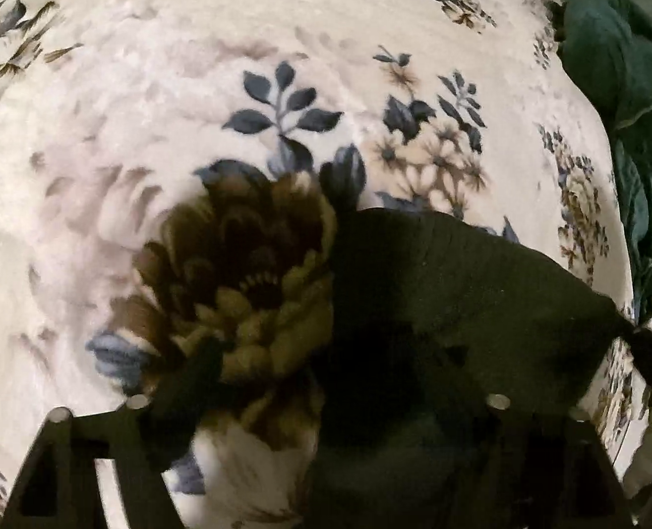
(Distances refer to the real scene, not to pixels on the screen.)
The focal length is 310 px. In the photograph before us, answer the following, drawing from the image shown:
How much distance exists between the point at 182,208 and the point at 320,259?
8.1cm

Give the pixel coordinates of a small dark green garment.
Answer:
(453, 278)

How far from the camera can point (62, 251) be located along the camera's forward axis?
11.7cm

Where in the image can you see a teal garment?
(636, 129)

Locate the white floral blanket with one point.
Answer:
(165, 94)

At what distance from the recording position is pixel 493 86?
0.846 feet

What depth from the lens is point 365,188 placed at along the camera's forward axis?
0.614 feet

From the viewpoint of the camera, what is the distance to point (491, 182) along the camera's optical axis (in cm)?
23.5

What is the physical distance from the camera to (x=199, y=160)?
15.1cm

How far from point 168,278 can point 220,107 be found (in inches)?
4.10

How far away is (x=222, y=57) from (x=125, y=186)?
10.6 cm

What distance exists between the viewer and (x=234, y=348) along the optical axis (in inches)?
5.96

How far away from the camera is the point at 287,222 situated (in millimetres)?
168

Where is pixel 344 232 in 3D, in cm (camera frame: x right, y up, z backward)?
(1.1, 1.9, -17.8)

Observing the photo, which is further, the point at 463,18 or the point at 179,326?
the point at 463,18

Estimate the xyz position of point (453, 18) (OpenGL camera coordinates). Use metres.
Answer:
(0.160, 0.299, -0.257)

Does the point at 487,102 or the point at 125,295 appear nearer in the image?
the point at 125,295

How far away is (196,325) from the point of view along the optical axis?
5.69 inches

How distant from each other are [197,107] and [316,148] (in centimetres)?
7.8

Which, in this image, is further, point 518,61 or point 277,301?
point 518,61
